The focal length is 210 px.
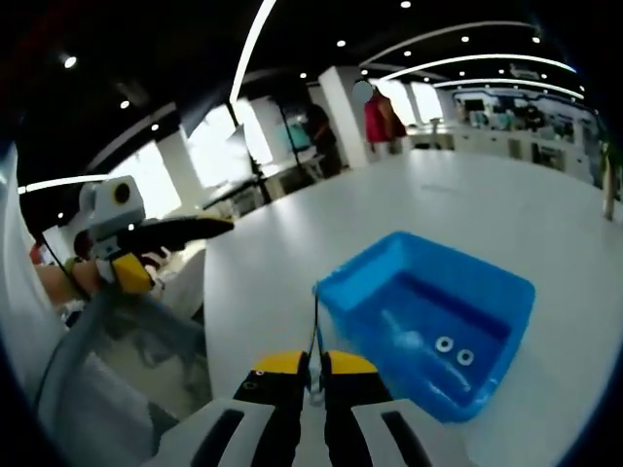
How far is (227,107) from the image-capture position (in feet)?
2.458

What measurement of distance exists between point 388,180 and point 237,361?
614 mm

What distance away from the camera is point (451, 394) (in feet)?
0.329

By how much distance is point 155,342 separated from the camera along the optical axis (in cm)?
18.1

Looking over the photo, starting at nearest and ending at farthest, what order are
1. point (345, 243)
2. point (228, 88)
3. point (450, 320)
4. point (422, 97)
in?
point (450, 320)
point (345, 243)
point (228, 88)
point (422, 97)

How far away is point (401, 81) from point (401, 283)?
5951mm

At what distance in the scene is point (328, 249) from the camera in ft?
1.134

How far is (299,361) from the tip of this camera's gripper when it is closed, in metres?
0.039

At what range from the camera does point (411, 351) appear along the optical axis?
0.149 meters

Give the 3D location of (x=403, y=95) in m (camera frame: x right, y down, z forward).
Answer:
(2.282, -3.937, 3.842)

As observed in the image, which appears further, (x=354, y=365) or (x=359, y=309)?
(x=359, y=309)

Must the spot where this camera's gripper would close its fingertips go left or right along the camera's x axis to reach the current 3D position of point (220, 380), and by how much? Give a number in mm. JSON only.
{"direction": "left", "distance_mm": 106}

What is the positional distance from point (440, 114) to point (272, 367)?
22.700 feet

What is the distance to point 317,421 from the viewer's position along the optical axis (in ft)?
0.397

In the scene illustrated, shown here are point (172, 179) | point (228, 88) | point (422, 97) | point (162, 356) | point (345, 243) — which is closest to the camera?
point (162, 356)

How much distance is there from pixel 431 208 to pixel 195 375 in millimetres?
479

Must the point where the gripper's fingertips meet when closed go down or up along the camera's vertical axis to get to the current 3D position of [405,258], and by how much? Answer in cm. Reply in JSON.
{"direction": "up", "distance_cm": 5.2}

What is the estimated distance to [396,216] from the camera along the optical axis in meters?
0.373

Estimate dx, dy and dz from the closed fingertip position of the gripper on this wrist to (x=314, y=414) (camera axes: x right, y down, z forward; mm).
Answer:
(-4, 72, 2)

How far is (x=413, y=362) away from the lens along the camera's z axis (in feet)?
0.458

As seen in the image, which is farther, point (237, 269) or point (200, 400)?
point (237, 269)

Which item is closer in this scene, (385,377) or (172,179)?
(385,377)

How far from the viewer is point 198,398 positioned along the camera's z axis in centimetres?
16.1

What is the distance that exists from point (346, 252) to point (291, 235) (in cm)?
16.1

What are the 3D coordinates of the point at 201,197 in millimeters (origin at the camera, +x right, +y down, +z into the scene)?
(-2260, -1046, 3595)

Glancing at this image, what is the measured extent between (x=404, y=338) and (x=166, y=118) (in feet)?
14.610

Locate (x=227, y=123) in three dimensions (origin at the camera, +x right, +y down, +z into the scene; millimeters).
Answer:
(-1722, -2503, 3275)
